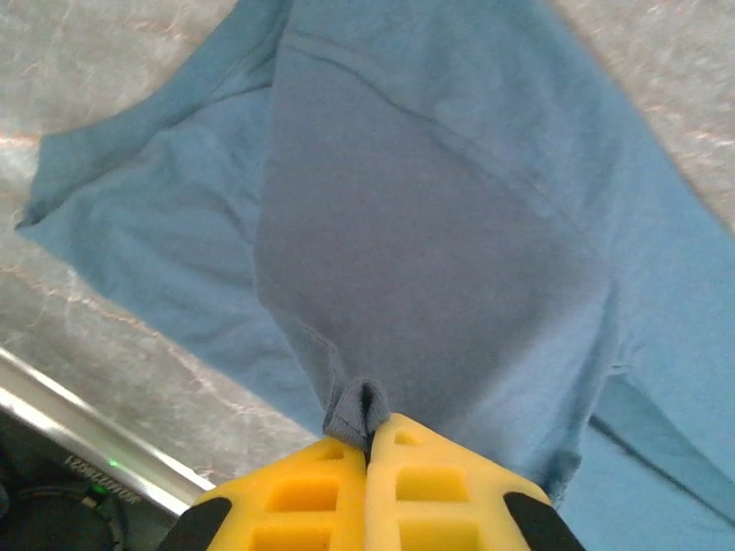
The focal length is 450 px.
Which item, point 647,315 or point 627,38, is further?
point 647,315

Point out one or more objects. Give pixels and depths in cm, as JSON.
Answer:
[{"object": "dark t-shirt", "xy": [436, 253], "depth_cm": 23.7}]

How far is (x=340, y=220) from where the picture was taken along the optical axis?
0.746 ft

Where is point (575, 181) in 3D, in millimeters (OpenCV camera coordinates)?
(113, -50, 238)

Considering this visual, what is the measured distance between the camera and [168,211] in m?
0.218

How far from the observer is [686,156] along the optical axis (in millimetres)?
240

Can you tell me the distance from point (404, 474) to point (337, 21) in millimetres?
203

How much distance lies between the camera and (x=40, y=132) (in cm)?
20.7

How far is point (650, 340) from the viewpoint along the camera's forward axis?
26.7cm

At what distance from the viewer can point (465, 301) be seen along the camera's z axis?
0.796ft

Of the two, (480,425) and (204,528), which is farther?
(480,425)

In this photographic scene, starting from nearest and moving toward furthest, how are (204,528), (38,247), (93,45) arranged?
(204,528) → (93,45) → (38,247)

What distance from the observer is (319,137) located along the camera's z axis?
0.219 metres

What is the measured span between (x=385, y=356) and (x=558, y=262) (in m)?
0.107

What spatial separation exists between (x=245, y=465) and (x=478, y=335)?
0.510ft

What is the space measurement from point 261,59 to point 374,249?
0.105 m

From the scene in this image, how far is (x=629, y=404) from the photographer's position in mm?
278

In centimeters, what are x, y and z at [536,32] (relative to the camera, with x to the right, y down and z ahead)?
(8.4, -11.7, 21.5)
